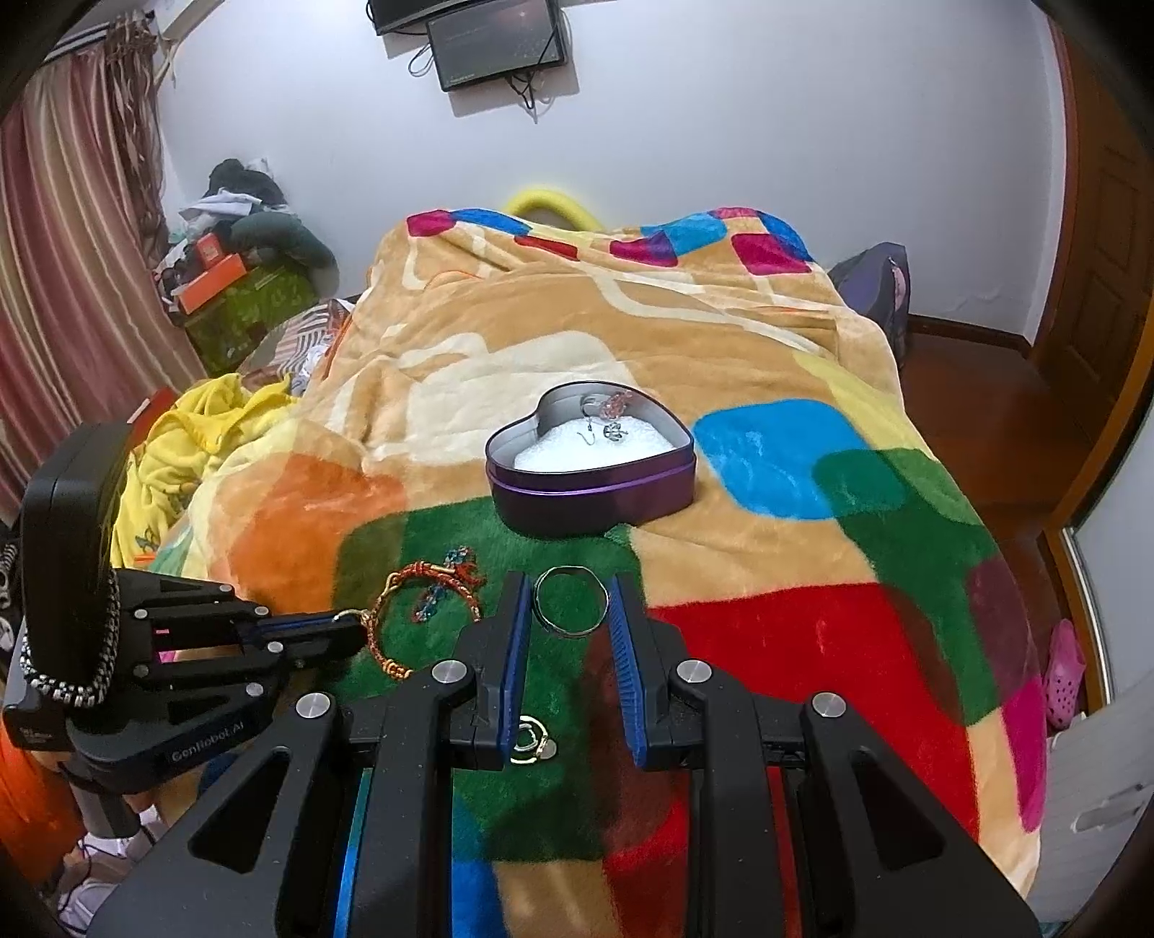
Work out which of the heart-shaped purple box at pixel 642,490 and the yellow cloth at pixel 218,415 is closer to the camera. The heart-shaped purple box.
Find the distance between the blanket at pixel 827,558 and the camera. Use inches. Approx. 6.6 in.
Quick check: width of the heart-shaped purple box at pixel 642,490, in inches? Approx. 3.9 in.
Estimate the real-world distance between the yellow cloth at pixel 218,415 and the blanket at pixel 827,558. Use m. Approx. 0.829 m.
